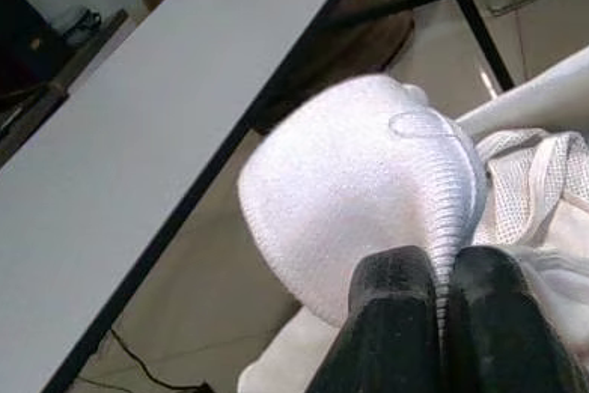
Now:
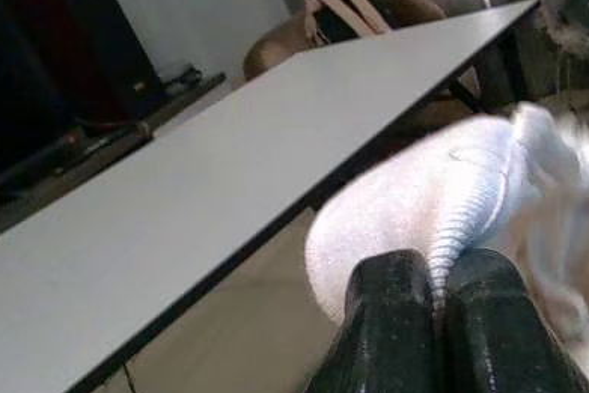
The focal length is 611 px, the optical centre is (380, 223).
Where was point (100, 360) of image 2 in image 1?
[85, 325]
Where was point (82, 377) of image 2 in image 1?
[72, 346]
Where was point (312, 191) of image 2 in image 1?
[255, 103]
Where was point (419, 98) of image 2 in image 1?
out of view
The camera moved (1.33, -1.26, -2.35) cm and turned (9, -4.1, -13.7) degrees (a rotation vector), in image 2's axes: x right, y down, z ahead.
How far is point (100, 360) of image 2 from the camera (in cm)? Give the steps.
Match in image 1: (85, 325)
Lens distortion: small
Corrected for the turn = (85, 325) rotated by (-9, 4.1, 13.7) degrees = (102, 352)
Disparity in y = 352 - 360 = -8 px, too small to triangulate
Depth by eye ~ 55.6 cm
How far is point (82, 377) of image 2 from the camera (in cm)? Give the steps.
Match in image 1: (72, 346)
Lens distortion: small
Corrected for the turn = (72, 346) rotated by (-9, 4.1, 13.7) degrees = (84, 370)
Disparity in y = 370 - 377 = -7 px, too small to triangulate
Depth by eye ~ 54.4 cm
